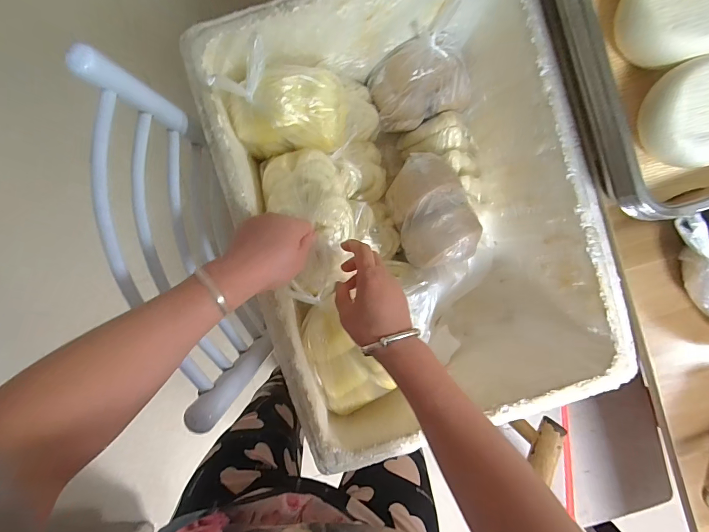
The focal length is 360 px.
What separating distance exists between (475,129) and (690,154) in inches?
13.16

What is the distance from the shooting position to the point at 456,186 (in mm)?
571

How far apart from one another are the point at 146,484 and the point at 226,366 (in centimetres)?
111.4

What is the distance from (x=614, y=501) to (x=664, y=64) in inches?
34.62

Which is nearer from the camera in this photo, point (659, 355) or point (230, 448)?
point (659, 355)

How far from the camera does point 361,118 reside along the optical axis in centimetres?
61.5

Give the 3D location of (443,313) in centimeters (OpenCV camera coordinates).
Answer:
(16.6, 8.9, 67.0)

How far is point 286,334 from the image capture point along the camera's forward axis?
449 millimetres

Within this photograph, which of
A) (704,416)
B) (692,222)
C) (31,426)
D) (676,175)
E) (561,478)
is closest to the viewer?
(31,426)

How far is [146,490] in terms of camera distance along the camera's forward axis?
1.188 meters

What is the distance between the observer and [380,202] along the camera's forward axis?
63.0 centimetres

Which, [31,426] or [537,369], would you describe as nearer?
[31,426]

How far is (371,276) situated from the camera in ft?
1.221

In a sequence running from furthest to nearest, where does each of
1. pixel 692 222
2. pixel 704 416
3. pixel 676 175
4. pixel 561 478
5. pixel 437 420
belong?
1. pixel 561 478
2. pixel 704 416
3. pixel 676 175
4. pixel 692 222
5. pixel 437 420

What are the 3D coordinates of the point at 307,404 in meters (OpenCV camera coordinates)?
(-0.059, 0.174, 0.452)

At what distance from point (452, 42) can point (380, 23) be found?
0.130 metres

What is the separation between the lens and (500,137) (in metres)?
0.583

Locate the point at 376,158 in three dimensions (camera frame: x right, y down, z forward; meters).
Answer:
(0.039, -0.191, 0.642)

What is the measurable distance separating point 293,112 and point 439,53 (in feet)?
0.879

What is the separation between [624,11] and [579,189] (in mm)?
183

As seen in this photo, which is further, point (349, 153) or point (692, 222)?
point (349, 153)

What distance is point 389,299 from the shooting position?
1.228ft

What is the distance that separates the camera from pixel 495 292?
0.720 m
